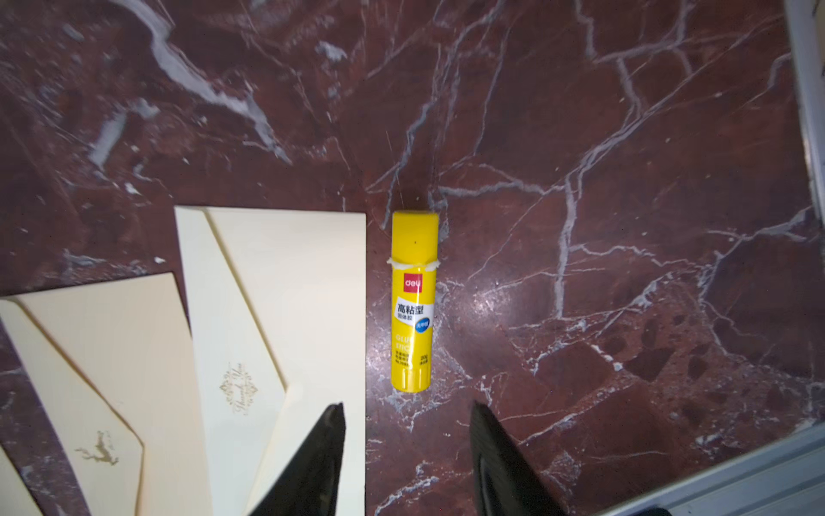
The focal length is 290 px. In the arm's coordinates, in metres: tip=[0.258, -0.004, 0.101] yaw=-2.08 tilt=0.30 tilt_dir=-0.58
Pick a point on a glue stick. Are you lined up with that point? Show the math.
Glue stick: at (412, 304)
Going straight down, the gripper lands at: (405, 328)
Error right in the image ≈ 0.004 m
Error up in the image ≈ 0.014 m
Image right, in the arm's axes = (cos(yaw), sin(yaw)) = (cos(-2.08), sin(-2.08)) = (-0.487, -0.873)
Image up, in the arm's axes = (-sin(yaw), cos(yaw)) = (0.873, -0.487)
Move = error right · image right + error up · image up = 0.004 · (-0.487, -0.873) + 0.014 · (0.873, -0.487) = (0.010, -0.010) m
New position = tip + move = (0.258, -0.004) + (0.010, -0.010) = (0.268, -0.014) m
Length of the move = √(0.010² + (-0.010)²) = 0.014 m
Lined up (within 0.02 m)? 0.014 < 0.02, so yes
